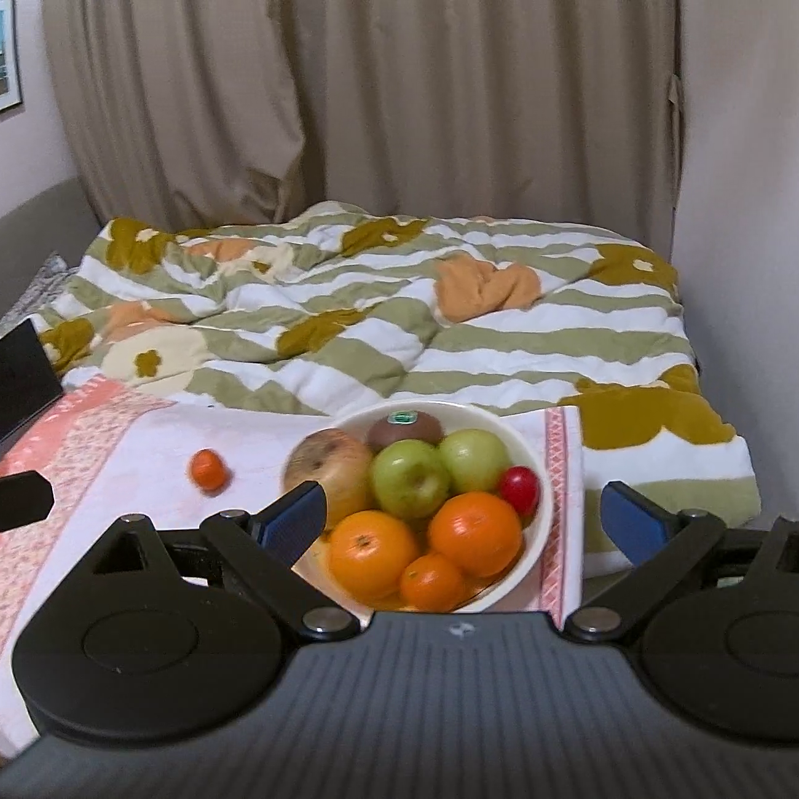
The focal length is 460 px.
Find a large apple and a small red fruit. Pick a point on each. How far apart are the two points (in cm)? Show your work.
Large apple: pixel (410, 481), depth ≈ 28.0 cm
Small red fruit: pixel (520, 484), depth ≈ 30.2 cm
Offset across the image ≈ 7.1 cm
Depth offset = 30.2 − 28.0 = 2.2 cm
Straight-line distance = √(offset across the image² + depth offset²) = √(7.1² + 2.2²) = 7.4 cm
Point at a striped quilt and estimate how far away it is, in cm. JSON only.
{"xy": [318, 311], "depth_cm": 91.7}
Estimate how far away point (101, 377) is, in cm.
51.8
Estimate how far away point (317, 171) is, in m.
1.319
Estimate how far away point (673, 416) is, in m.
0.501
